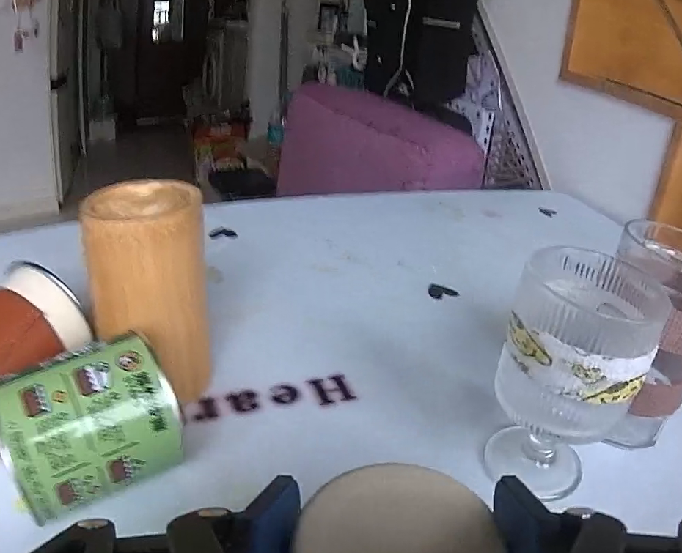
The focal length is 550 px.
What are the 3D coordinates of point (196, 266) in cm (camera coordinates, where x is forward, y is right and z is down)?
(29.0, -7.8, -0.7)

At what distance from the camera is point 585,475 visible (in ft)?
0.907

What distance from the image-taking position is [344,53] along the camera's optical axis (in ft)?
5.228

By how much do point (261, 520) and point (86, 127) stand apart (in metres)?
4.008

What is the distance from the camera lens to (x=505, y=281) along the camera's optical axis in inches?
19.25

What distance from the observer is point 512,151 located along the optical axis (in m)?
0.910

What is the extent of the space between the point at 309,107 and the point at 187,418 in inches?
45.87

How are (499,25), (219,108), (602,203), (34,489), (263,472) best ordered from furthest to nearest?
(219,108), (499,25), (602,203), (263,472), (34,489)

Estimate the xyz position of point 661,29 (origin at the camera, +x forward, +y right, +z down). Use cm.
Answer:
(75.0, 52.1, -44.8)

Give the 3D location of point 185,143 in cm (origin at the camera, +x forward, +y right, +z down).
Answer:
(369.1, -110.0, -96.0)

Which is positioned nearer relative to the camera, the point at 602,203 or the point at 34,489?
the point at 34,489

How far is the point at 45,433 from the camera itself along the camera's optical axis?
0.198 m

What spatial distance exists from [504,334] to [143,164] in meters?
3.216

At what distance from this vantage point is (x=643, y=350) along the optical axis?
0.684ft

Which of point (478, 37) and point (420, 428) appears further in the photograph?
point (478, 37)

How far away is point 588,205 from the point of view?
748 millimetres

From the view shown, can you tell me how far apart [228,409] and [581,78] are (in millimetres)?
694

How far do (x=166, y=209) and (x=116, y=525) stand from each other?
16.1 centimetres

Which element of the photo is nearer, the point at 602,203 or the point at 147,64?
the point at 602,203

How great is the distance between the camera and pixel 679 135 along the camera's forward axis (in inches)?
22.57

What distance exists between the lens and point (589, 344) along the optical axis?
0.677 feet

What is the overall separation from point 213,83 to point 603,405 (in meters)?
3.967

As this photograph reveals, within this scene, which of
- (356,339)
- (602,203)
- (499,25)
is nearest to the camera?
(356,339)
